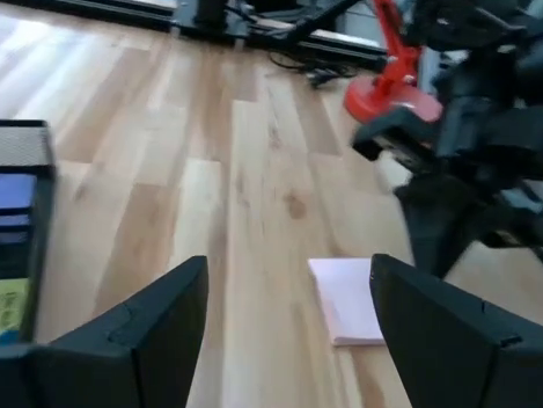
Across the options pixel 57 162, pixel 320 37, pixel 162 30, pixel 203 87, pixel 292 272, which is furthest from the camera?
pixel 320 37

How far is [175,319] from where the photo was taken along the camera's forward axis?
0.240 feet

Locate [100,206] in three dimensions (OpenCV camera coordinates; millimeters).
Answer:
(-145, 2, 311)

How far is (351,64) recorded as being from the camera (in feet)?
2.217

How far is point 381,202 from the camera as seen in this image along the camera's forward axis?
1.314ft

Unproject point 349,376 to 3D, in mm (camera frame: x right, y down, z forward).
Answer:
(51, 115, 249)

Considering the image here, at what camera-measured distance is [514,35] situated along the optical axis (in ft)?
0.939

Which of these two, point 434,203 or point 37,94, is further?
point 37,94

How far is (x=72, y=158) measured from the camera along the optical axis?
0.348m

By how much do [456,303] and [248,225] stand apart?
0.866 ft

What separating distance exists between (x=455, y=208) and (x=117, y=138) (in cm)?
32.1

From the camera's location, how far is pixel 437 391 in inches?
2.97

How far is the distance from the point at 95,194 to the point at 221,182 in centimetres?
11.5

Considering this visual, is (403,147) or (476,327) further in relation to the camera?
(403,147)

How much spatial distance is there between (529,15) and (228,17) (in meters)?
0.488

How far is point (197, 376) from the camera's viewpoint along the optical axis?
0.745ft

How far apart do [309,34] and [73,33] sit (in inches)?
14.99

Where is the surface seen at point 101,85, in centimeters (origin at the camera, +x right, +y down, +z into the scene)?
(-21.1, -14.7, 45.8)

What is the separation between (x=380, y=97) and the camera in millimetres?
539

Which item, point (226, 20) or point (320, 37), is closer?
point (226, 20)

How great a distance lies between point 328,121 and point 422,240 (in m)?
0.267

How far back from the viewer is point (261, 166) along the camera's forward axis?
1.321 feet

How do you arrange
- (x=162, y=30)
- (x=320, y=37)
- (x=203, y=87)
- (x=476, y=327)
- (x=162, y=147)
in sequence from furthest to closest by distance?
(x=320, y=37) > (x=162, y=30) > (x=203, y=87) > (x=162, y=147) > (x=476, y=327)
